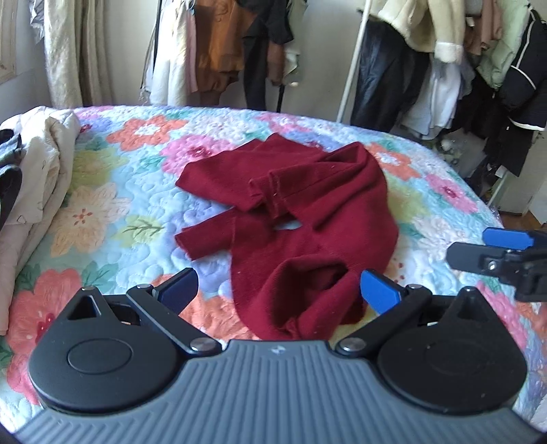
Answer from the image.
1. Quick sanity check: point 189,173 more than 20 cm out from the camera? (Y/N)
Y
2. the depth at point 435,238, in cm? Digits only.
37.2
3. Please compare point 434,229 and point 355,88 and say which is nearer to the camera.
point 434,229
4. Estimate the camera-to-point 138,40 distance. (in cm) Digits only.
92.1
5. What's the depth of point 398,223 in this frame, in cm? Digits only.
38.9
